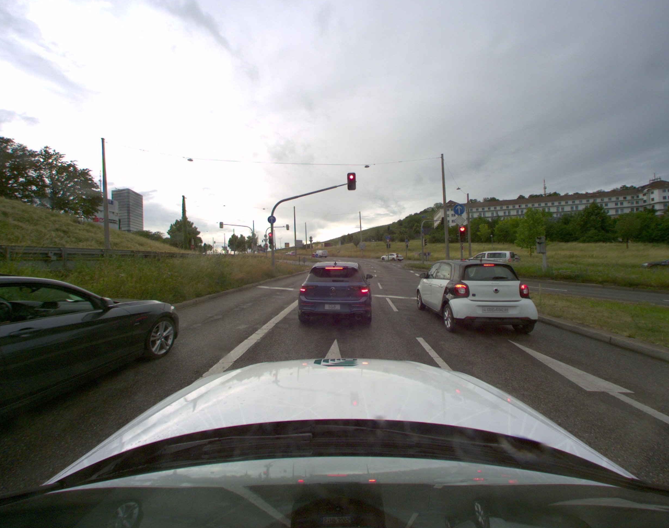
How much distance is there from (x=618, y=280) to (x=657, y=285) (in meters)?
1.45

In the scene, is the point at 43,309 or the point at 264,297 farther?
the point at 264,297

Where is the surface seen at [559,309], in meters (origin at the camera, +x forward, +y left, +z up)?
(7.26, -6.06, -1.21)

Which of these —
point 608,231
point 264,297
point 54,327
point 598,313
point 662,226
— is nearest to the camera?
point 54,327

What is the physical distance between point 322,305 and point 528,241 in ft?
146

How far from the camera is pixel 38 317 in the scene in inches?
117

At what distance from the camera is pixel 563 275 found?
1705cm

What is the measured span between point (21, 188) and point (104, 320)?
51528 millimetres

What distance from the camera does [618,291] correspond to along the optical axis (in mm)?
13360

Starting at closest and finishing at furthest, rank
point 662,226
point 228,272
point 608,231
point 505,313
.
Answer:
point 505,313 < point 228,272 < point 662,226 < point 608,231

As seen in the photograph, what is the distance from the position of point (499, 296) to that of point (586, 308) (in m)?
4.63

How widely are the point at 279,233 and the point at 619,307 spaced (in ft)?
56.5

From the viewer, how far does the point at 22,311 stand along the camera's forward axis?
3.08 metres

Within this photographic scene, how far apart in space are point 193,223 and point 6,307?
8047 cm

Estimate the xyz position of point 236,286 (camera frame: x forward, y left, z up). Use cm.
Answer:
(1231, 456, -104)

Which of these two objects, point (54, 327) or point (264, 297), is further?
point (264, 297)

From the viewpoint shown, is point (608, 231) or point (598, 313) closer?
point (598, 313)

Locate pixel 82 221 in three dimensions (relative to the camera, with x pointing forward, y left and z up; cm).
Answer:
(3644, 3522, 586)

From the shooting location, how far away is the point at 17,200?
33.4 meters

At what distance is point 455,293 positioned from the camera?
548 cm

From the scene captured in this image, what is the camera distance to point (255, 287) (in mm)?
13342

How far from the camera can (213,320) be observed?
6505 millimetres

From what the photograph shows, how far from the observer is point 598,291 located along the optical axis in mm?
13275
